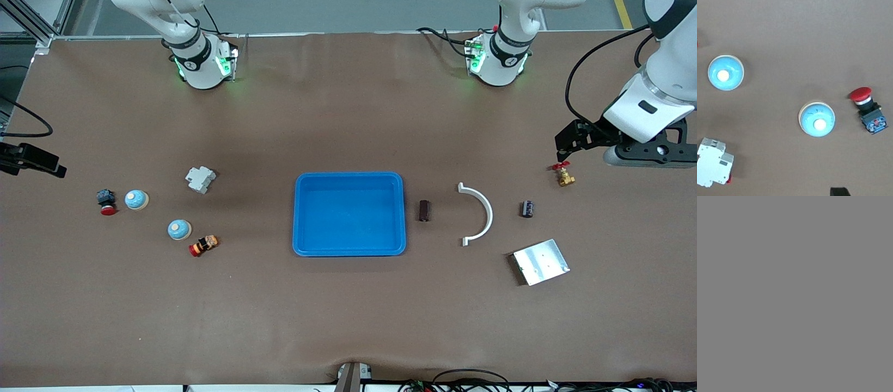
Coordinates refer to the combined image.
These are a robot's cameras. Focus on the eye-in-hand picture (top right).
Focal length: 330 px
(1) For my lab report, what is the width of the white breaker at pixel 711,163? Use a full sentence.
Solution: The white breaker at pixel 711,163 measures 64 mm across.
